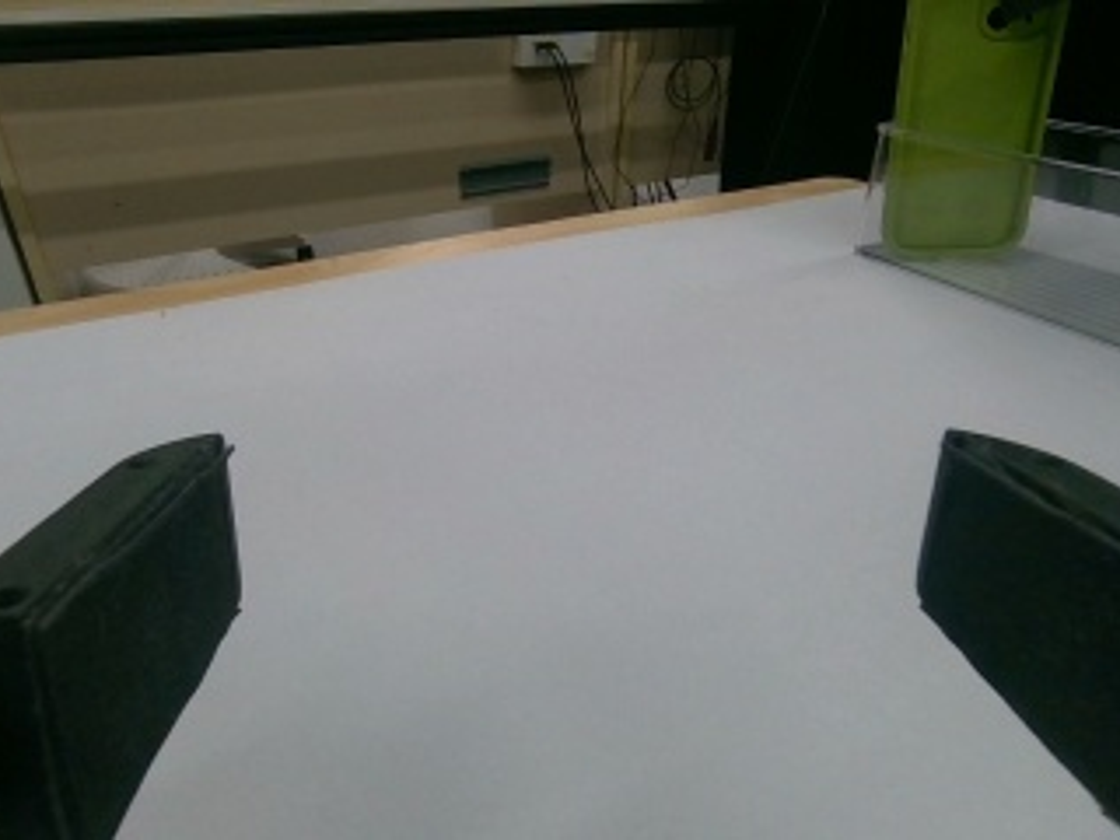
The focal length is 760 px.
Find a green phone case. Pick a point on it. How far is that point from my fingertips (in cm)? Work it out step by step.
Where the fingertips would meet: pixel (559, 470), depth ≈ 11.4 cm
Green phone case: pixel (981, 61), depth ≈ 40.9 cm
Ahead = object depth − fingertip depth = 40.9 − 11.4 = 29.5 cm
Right of the fingertips ≈ 25.5 cm
Down from the fingertips ≈ -20.3 cm
Distance = √(ahead² + right² + down²) = √(29.5² + 25.5² + (-20.3)²) = 44.0 cm
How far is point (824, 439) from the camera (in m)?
0.279
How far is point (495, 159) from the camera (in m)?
1.565
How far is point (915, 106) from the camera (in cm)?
42.7
